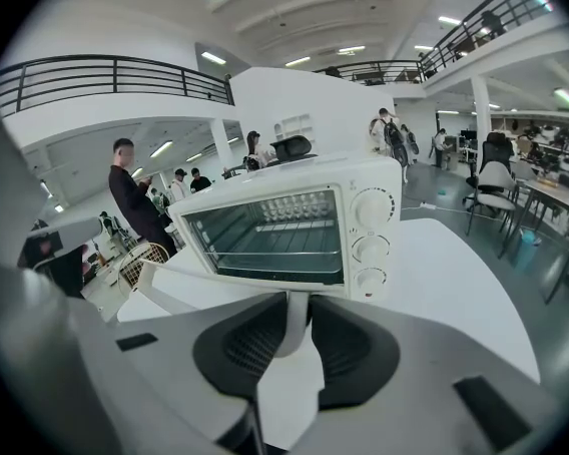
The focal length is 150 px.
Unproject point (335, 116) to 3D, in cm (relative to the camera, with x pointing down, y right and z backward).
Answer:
(-265.9, 117.8, -295.6)

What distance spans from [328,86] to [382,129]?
1.69 m

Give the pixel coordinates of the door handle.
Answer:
(292, 340)

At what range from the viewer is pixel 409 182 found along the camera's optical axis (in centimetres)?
284.0

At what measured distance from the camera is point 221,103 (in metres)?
3.08

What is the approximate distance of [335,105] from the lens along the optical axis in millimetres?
2821

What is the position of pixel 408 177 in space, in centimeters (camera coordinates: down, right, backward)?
(-131.0, 331.7, -316.2)

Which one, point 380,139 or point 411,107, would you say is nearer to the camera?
point 380,139

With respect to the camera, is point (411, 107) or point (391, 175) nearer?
point (391, 175)

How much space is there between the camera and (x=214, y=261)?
0.39m

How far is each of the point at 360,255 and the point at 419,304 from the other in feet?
0.67

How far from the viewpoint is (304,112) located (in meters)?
3.07

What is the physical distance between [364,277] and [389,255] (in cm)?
5.7

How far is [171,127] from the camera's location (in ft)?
9.54

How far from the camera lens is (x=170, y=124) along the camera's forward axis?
2728 millimetres

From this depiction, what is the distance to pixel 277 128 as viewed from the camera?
340.6cm

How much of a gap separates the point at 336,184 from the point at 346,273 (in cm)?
14.9

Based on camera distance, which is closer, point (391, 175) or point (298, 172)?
point (391, 175)
